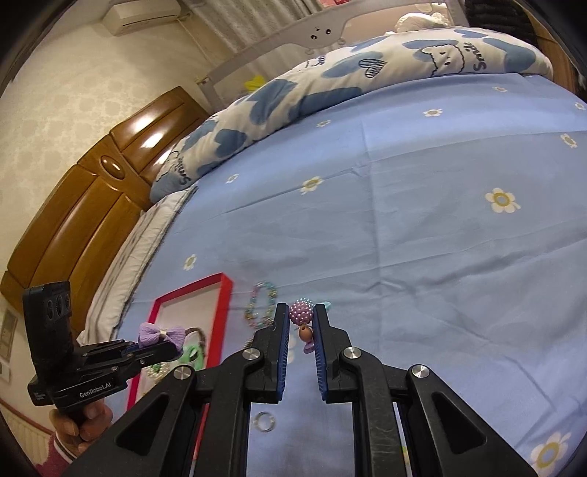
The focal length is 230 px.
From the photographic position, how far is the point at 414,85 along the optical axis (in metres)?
0.483

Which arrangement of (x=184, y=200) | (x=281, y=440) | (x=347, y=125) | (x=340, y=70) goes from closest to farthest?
(x=281, y=440) < (x=347, y=125) < (x=340, y=70) < (x=184, y=200)

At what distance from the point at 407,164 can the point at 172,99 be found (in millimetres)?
1659

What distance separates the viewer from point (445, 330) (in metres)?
0.168

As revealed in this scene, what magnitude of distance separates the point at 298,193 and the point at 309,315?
0.334 meters

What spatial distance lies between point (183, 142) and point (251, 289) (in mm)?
985

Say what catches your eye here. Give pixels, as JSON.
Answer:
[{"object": "chunky multicoloured bead bracelet", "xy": [302, 313]}]

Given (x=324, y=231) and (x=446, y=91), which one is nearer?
(x=324, y=231)

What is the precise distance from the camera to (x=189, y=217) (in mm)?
672

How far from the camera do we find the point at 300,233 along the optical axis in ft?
1.155

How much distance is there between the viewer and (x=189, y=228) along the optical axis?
61.2 centimetres

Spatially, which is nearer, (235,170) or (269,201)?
(269,201)

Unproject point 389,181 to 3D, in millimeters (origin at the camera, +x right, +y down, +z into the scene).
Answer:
(142, -112, 322)

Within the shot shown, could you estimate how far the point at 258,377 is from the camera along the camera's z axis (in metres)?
0.067

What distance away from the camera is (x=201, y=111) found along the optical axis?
1.374 meters

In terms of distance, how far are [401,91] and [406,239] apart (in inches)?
22.44

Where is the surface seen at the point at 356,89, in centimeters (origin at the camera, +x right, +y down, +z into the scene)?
(18.5, -52.5, 57.1)

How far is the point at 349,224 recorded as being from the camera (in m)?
0.312
